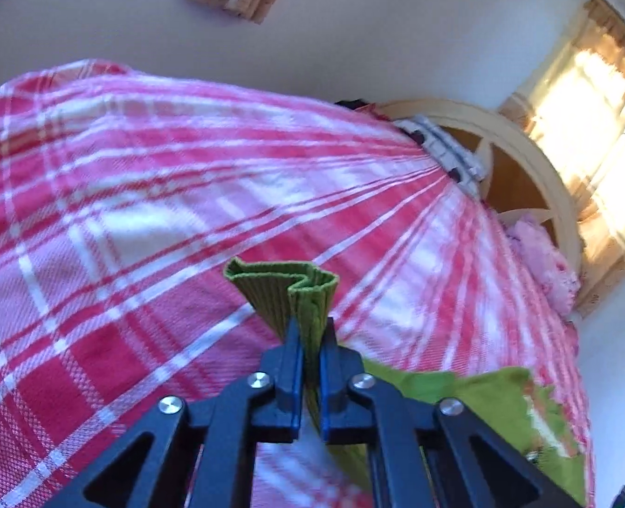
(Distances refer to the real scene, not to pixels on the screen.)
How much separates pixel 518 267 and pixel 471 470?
3.970 feet

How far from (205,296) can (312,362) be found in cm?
9.4

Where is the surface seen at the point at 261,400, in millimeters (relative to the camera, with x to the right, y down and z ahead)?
(-14, 40, 70)

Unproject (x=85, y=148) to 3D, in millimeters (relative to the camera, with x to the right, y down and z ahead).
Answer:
(-180, -83, 161)

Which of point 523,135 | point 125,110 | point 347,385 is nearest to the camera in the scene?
point 347,385

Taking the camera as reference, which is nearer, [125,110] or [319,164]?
[125,110]

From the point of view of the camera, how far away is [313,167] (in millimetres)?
372

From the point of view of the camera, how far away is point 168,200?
18.7 centimetres

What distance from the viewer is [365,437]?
2.40 inches

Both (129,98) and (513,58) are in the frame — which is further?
(513,58)

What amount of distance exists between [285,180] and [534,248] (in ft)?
4.788

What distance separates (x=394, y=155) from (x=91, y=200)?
2.555 feet

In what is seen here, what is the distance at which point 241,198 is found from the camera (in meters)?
0.238

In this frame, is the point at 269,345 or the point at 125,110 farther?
the point at 125,110

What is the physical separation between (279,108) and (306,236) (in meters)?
0.343

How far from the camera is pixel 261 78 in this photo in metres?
1.328

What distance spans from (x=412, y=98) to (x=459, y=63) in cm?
42.8

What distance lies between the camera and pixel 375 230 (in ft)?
1.169

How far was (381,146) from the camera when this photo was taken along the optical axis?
0.745 metres

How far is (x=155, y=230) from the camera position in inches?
6.52

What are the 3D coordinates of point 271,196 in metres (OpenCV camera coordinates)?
(-0.040, -0.055, 0.267)

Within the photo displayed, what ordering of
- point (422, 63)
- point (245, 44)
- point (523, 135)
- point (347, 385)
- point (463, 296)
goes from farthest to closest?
point (422, 63)
point (523, 135)
point (245, 44)
point (463, 296)
point (347, 385)

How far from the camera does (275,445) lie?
12.4 cm
